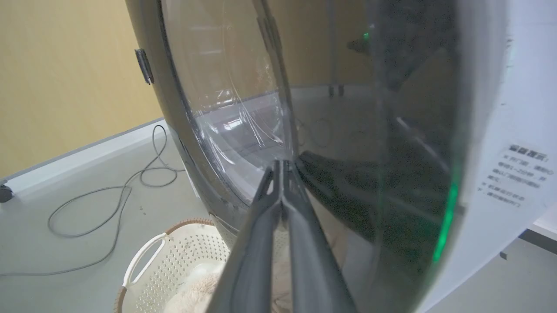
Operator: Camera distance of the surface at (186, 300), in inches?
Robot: The camera sees the surface at (186, 300) at a depth of 15.2 in.
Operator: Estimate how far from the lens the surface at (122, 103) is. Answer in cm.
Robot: The distance between the lens and the surface at (122, 103) is 92.1 cm.
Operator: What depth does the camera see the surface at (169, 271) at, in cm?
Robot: From the lens, the surface at (169, 271) is about 48.4 cm away.
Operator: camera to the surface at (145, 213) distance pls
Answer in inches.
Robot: The surface at (145, 213) appears at a camera distance of 27.9 in.
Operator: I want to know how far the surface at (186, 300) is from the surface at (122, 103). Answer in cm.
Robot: The actual distance between the surface at (186, 300) and the surface at (122, 103) is close to 89.3 cm.
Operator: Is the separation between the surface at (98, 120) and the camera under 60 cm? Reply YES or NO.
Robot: NO
